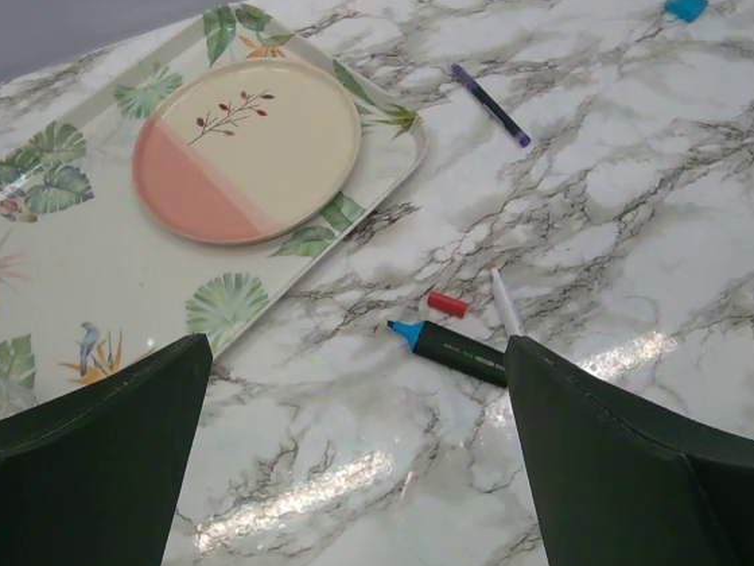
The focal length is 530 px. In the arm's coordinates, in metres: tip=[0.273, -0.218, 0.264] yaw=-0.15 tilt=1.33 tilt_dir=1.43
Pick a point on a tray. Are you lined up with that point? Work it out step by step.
Tray: pixel (69, 283)
Going straight down, the gripper lands at: (398, 465)
Gap right in the image: about -0.278 m
Gap up in the image: about 0.151 m
Image right, in the arm's axes = (cos(yaw), sin(yaw)) = (cos(-0.15), sin(-0.15)) = (0.989, -0.149)
Image up, in the arm's axes = (-sin(yaw), cos(yaw)) = (0.149, 0.989)
Move = gap right * image right + gap up * image up = -0.278 * (0.989, -0.149) + 0.151 * (0.149, 0.989) = (-0.252, 0.191) m
New position = tip + move = (0.273, -0.218) + (-0.252, 0.191) = (0.021, -0.027) m
Length of the move = sqrt((-0.252)^2 + 0.191^2) = 0.316 m
Lined up (within 0.02 m)? 0.316 >= 0.02, so no
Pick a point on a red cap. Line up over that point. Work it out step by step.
Red cap: pixel (436, 301)
Going straight down, the gripper lands at: (398, 465)
Gap right in the image: about 0.033 m
Gap up in the image: about 0.120 m
Image right, in the arm's axes = (cos(yaw), sin(yaw)) = (cos(-0.15), sin(-0.15)) = (0.989, -0.149)
Image up, in the arm's axes = (-sin(yaw), cos(yaw)) = (0.149, 0.989)
Move = gap right * image right + gap up * image up = 0.033 * (0.989, -0.149) + 0.120 * (0.149, 0.989) = (0.051, 0.114) m
New position = tip + move = (0.273, -0.218) + (0.051, 0.114) = (0.324, -0.104) m
Length of the move = sqrt(0.051^2 + 0.114^2) = 0.125 m
Already lined up (within 0.02 m)? 0.125 >= 0.02, so no
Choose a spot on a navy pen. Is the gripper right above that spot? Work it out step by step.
Navy pen: pixel (436, 344)
Going straight down, the gripper lands at: (398, 465)
Gap right in the image: about 0.031 m
Gap up in the image: about 0.083 m
Image right, in the arm's axes = (cos(yaw), sin(yaw)) = (cos(-0.15), sin(-0.15)) = (0.989, -0.149)
Image up, in the arm's axes = (-sin(yaw), cos(yaw)) = (0.149, 0.989)
Move = gap right * image right + gap up * image up = 0.031 * (0.989, -0.149) + 0.083 * (0.149, 0.989) = (0.043, 0.077) m
New position = tip + move = (0.273, -0.218) + (0.043, 0.077) = (0.316, -0.141) m
Length of the move = sqrt(0.043^2 + 0.077^2) = 0.088 m
Lined up (within 0.02 m)? 0.088 >= 0.02, so no
